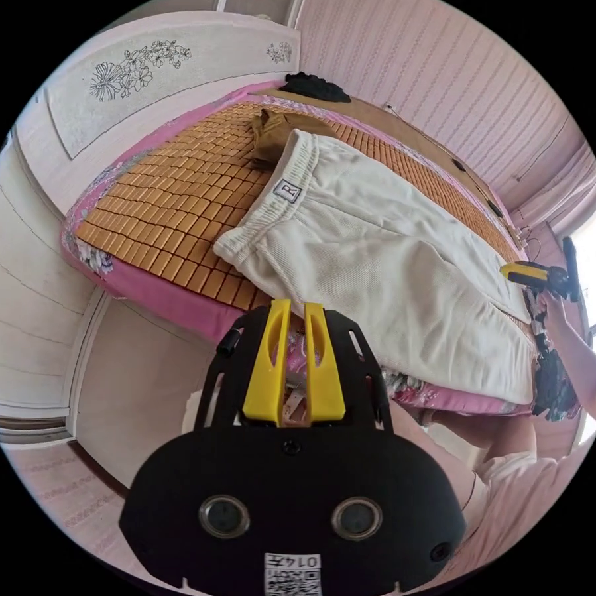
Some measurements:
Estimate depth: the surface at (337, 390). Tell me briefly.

Looks like 6.7 centimeters.

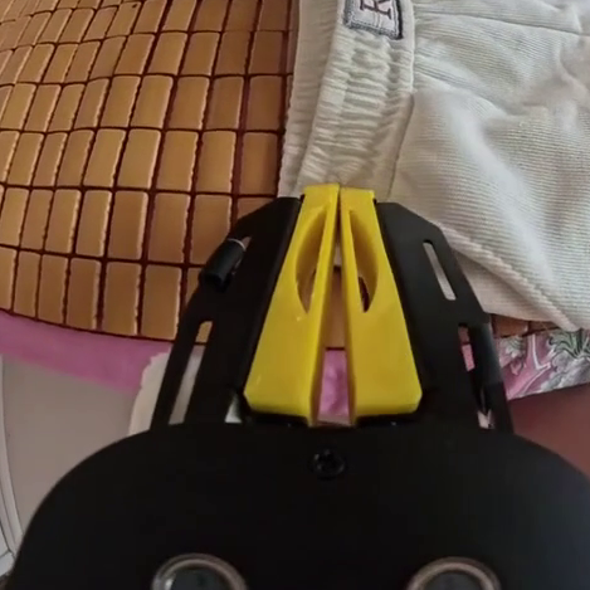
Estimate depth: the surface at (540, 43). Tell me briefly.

Looks like 16.5 centimeters.

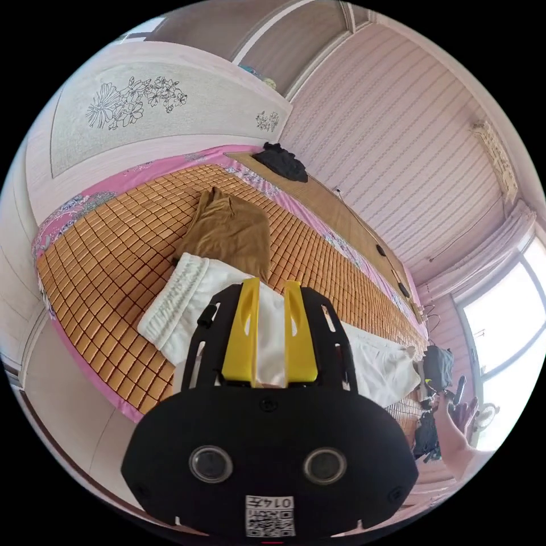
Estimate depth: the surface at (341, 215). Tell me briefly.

Looks like 121.9 centimeters.

